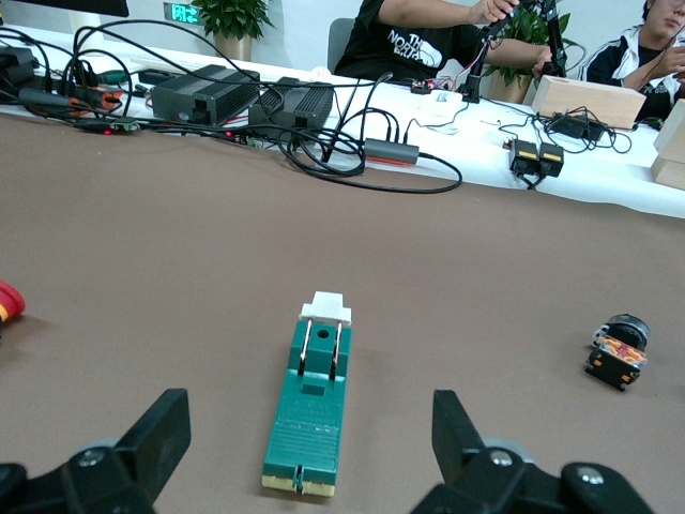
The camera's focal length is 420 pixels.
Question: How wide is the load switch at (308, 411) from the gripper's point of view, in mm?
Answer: Close to 42mm.

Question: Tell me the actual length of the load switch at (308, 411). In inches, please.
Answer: Approximately 5.5in.

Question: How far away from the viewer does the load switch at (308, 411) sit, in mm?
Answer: Roughly 263mm.

